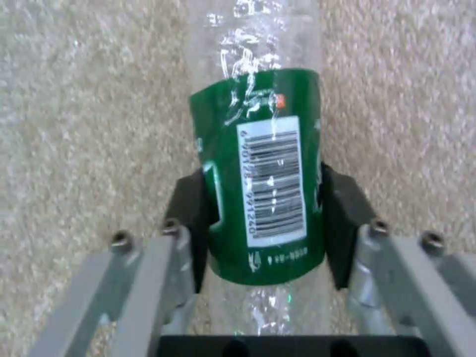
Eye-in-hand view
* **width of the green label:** 5 centimetres
